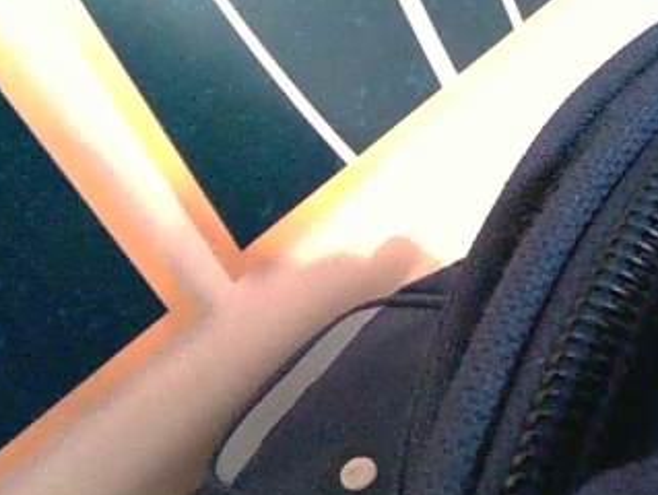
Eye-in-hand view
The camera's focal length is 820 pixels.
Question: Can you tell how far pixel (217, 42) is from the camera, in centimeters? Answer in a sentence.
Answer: From where the picture was taken, pixel (217, 42) is about 35 centimeters away.

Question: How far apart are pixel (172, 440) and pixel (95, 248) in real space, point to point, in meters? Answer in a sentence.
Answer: A straight line from pixel (172, 440) to pixel (95, 248) would be 0.11 meters long.

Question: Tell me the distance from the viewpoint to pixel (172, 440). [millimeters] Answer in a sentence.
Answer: The z-distance from the camera to pixel (172, 440) is 397 millimeters.

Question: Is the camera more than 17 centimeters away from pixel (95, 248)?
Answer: Yes

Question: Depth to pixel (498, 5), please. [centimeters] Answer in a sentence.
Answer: Relative to the camera, pixel (498, 5) sits at a depth of 44 centimeters.

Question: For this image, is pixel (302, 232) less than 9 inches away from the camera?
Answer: No

